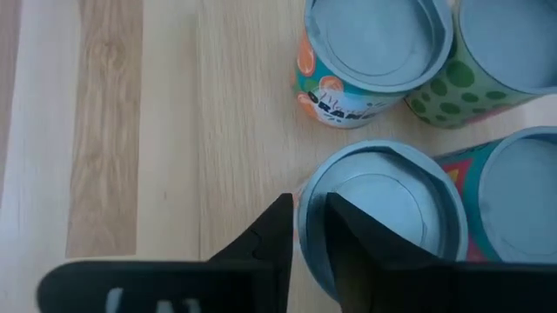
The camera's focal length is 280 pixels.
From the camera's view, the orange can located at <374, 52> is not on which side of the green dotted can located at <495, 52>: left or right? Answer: Right
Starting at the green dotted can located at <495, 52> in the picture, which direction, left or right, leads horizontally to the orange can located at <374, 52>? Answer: Left
